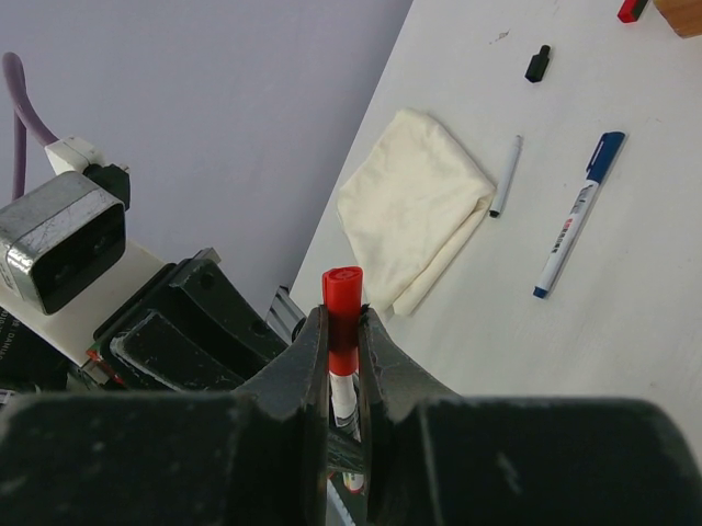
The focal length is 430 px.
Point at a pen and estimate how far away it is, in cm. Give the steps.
Position in the image: (610, 143)
Edges: (536, 296), (615, 131)
Span in the image = √((615 − 536)² + (296 − 131)²) = 183 px
True span ≈ 13.9 cm
Depth = focal length × true span ÷ span in the image = 430 × 13.9 ÷ 183 = 32.7 cm
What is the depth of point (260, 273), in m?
0.793
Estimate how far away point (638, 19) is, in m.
0.346
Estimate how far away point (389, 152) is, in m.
0.569
